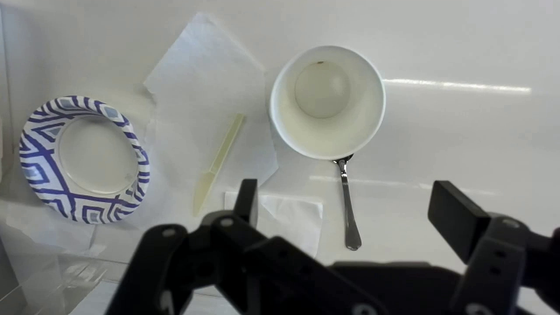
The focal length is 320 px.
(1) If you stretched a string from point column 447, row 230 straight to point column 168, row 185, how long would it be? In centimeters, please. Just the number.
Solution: 34.5
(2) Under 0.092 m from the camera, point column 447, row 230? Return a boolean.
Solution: False
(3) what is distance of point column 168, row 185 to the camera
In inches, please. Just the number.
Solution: 16.1
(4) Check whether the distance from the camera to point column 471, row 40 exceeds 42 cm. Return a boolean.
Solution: False
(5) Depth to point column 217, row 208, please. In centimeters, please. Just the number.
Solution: 41.1
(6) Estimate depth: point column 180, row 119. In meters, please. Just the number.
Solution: 0.382
